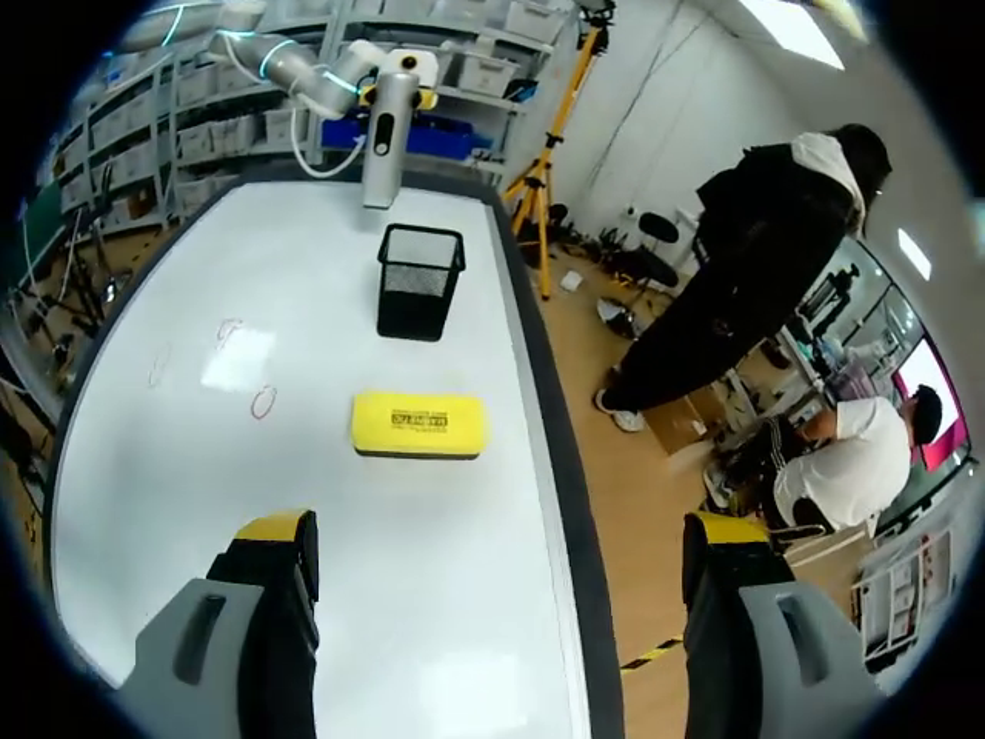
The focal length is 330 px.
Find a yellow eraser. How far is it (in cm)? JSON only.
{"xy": [394, 424], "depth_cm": 24.6}
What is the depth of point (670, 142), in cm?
193.2
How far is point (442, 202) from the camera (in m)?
0.566
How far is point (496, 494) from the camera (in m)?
0.261
